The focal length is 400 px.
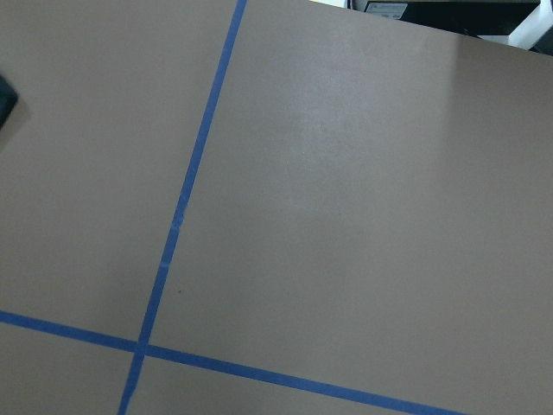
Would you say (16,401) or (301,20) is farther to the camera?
(301,20)

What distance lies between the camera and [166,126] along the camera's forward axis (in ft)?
1.363

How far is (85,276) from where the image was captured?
0.380 metres

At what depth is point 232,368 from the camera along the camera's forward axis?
1.211ft

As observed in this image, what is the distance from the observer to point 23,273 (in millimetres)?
377

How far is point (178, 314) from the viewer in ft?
1.236

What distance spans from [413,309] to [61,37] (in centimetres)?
46.5

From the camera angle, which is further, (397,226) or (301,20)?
(301,20)

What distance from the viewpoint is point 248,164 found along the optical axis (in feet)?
1.349

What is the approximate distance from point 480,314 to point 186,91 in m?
0.376

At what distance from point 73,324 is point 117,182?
0.140 m

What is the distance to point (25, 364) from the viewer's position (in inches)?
14.18

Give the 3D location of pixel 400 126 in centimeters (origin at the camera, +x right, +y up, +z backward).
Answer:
(13.2, 8.5, -42.9)

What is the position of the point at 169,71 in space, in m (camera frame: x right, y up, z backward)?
(-0.116, 0.145, -0.429)

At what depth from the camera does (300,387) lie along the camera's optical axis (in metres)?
0.368

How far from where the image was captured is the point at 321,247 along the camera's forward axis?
0.397 metres

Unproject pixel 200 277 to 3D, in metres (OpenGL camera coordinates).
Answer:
(-0.075, -0.069, -0.385)

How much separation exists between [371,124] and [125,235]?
278 mm

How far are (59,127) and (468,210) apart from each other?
0.430m

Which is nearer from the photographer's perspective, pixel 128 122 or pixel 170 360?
pixel 170 360
